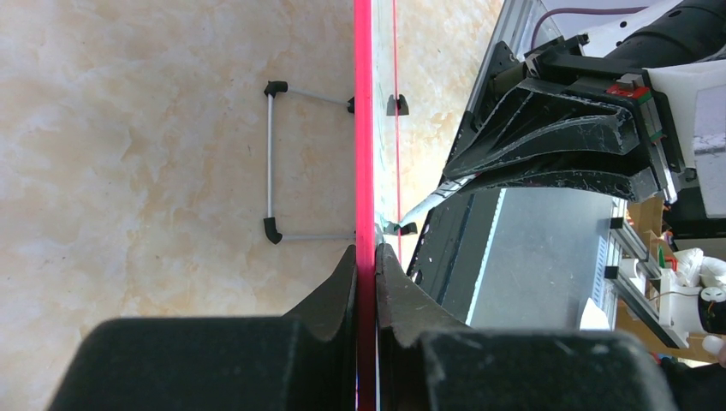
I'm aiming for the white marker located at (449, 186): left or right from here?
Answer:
I'd say right.
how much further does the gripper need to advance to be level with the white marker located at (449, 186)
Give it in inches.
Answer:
Close to 4.0 in.
